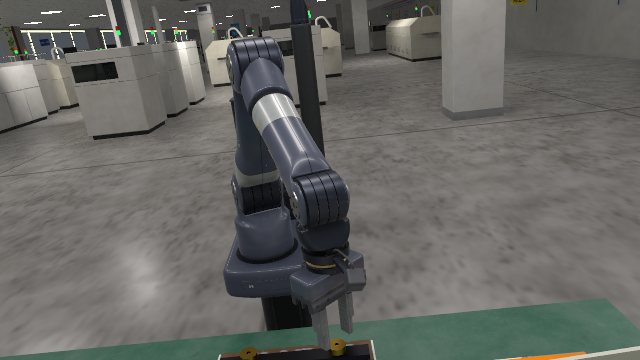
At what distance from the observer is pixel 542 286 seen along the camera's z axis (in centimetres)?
228.7

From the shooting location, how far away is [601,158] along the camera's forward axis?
4006 millimetres

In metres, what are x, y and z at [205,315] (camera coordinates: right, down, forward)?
(-0.631, 0.746, 2.372)

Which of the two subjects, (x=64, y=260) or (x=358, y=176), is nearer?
(x=64, y=260)

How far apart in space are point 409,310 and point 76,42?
3147.5cm

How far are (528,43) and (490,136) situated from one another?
38.320 feet

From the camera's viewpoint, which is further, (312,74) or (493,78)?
(493,78)

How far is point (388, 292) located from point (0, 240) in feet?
11.213

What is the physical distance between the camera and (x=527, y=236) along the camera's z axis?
2.800 metres

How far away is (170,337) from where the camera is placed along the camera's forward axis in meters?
2.225

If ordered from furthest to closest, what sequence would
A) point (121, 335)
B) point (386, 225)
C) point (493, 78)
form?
point (493, 78), point (386, 225), point (121, 335)

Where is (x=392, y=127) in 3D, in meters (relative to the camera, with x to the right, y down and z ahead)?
(1.027, -0.744, 6.098)

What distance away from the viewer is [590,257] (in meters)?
2.493

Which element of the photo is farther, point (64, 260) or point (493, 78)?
point (493, 78)

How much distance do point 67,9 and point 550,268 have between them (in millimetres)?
19141

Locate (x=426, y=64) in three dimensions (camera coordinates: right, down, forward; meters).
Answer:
(3.412, -3.700, 13.795)

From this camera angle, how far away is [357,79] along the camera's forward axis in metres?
12.004

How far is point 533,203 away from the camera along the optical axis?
3.256 metres

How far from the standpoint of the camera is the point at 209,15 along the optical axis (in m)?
20.233

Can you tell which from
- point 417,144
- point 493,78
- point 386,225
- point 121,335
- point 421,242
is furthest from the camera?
point 493,78

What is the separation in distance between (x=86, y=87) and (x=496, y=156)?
261.12 inches

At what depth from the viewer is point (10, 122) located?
9.907 meters

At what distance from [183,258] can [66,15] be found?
20098 mm
